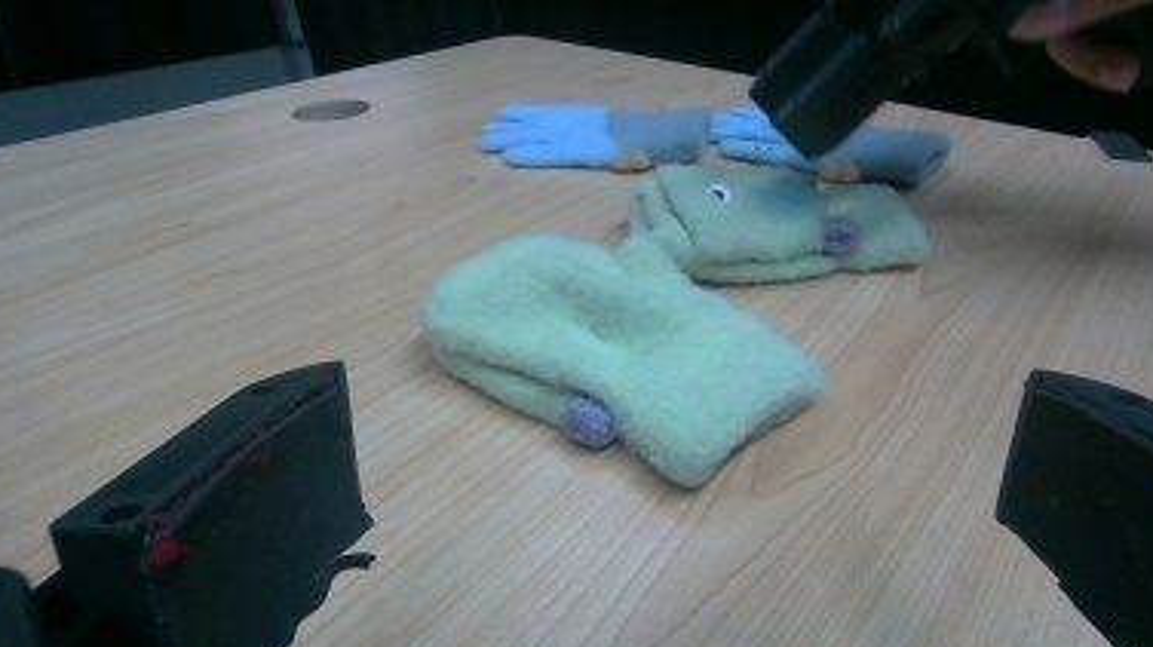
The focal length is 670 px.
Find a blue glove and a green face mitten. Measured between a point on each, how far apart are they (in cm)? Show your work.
Blue glove: at (565, 133), depth: about 37.2 cm
Green face mitten: at (568, 326), depth: about 19.7 cm
Difference in the image plane: about 12.0 cm
Depth difference = 37.2 - 19.7 = 17.5 cm
Total distance = sqrt(difference in the image plane^2 + depth difference^2) = sqrt(12.0^2 + 17.5^2) = 21.2 cm
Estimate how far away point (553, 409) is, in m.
0.189
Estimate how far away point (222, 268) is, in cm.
26.8
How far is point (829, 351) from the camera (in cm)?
22.3
